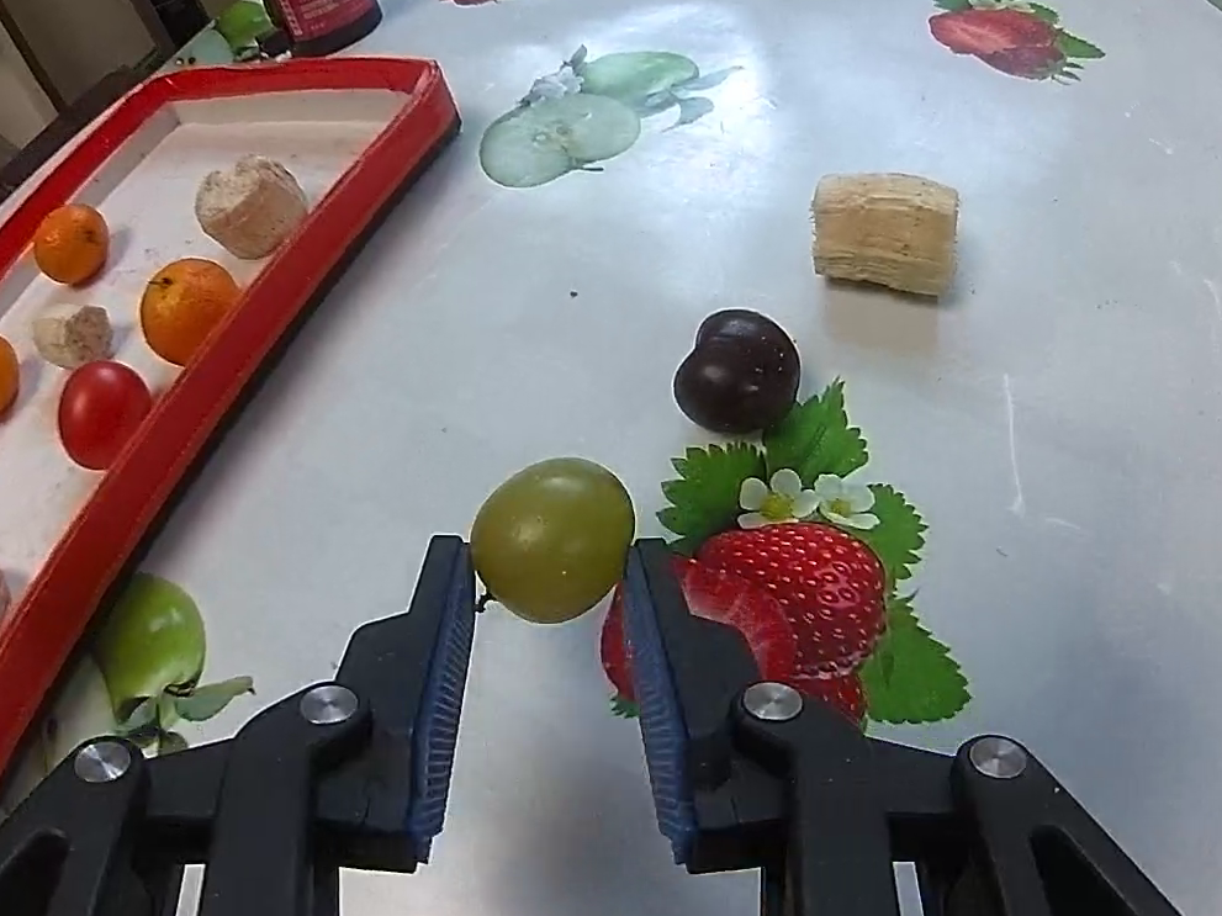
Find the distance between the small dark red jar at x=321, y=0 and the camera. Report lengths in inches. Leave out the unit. 13.9
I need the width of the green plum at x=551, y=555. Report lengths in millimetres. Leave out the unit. 27
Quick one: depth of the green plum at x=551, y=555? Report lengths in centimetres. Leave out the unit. 11.4
